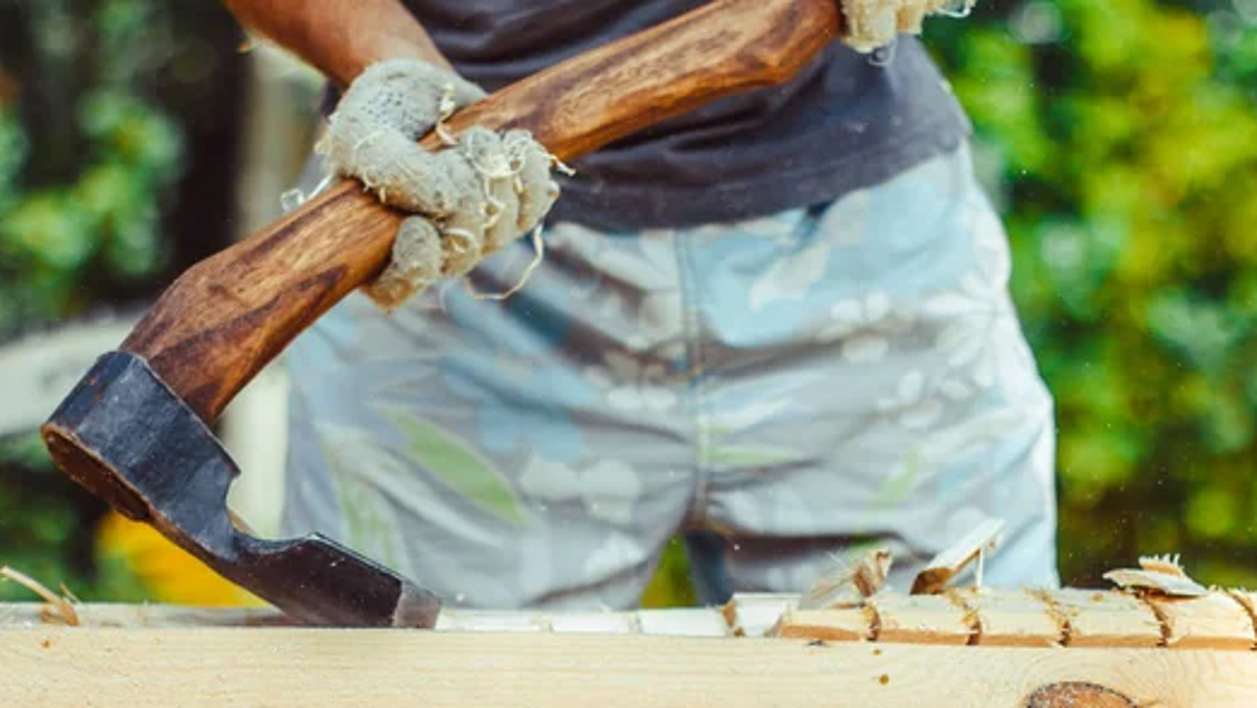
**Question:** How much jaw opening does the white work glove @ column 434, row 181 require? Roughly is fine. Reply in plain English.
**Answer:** The white work glove @ column 434, row 181 is roughly 11 cm across.

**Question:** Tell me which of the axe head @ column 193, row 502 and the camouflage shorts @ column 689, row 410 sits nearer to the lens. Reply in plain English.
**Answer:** Between the axe head @ column 193, row 502 and the camouflage shorts @ column 689, row 410, the lens is nearest to the axe head.

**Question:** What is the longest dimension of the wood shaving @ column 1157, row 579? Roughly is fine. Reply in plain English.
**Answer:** The estimate for the length of the wood shaving @ column 1157, row 579 is 5 cm.

